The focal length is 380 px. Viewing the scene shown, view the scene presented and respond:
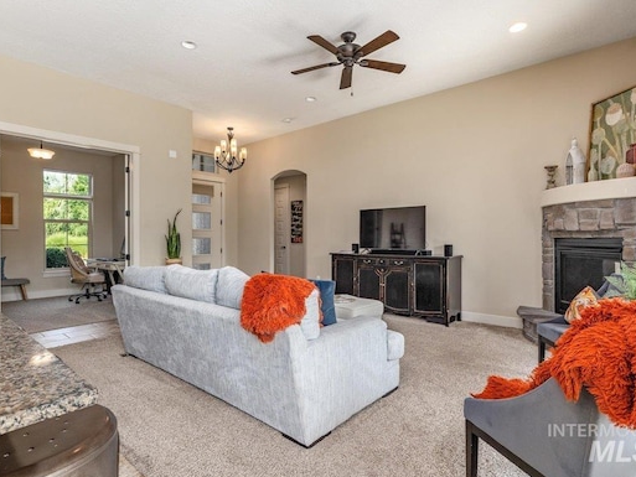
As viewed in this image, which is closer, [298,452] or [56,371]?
[56,371]

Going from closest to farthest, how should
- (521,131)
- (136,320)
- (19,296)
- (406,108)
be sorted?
(136,320) → (521,131) → (406,108) → (19,296)

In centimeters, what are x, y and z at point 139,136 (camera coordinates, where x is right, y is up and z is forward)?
(-249, 142, 512)

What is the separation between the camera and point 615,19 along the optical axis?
3496 millimetres

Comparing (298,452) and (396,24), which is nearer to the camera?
(298,452)

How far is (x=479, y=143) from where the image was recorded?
16.0 ft

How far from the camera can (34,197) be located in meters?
6.88

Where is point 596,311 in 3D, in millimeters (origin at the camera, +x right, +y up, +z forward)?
(852, -224, 1187)

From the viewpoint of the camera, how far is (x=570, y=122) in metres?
4.23

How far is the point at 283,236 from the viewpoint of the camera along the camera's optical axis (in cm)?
819

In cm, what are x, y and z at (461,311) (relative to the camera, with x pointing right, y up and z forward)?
(189, -97, 506)

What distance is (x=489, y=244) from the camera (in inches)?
189

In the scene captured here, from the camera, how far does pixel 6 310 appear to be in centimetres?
559

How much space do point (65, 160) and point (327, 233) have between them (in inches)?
213

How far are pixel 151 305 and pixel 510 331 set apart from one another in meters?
3.89

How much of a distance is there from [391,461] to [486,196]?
3.77 metres

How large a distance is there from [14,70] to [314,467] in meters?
4.98

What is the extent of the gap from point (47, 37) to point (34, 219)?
4.64m

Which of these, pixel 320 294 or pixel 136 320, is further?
pixel 136 320

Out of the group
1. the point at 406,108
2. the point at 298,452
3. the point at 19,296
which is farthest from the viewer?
the point at 19,296

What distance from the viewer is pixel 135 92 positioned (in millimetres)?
4996

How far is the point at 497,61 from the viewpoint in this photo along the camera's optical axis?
426 cm

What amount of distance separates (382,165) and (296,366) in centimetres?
438
